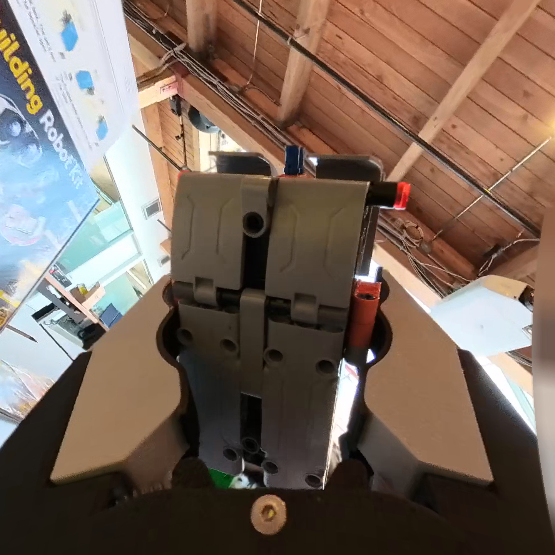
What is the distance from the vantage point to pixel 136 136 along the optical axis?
514.3 cm

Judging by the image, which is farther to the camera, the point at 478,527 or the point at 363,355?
the point at 363,355

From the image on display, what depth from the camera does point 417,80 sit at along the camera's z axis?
2.416 m

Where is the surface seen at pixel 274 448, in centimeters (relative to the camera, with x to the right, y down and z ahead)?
(-0.1, 6.2, 10.8)

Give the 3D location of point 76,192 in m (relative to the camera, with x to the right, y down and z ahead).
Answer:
(-0.253, -0.105, 0.402)

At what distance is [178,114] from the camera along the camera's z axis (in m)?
4.551

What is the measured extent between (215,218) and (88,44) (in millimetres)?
492

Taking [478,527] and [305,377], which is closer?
[478,527]

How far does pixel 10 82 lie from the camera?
0.893ft

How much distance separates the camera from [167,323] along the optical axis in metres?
0.099

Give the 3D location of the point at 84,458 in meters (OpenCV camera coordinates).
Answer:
(-0.038, 0.036, 0.060)

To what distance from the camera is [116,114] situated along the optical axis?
52.6cm

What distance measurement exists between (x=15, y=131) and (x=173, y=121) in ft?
17.505

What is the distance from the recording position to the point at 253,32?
311.5cm

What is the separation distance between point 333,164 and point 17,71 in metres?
0.322

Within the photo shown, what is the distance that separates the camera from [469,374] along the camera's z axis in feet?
0.256

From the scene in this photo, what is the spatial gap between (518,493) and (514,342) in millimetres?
2679

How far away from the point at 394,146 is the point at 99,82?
283.8 cm

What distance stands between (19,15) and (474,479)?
0.512 m

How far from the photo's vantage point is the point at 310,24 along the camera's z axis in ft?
8.219
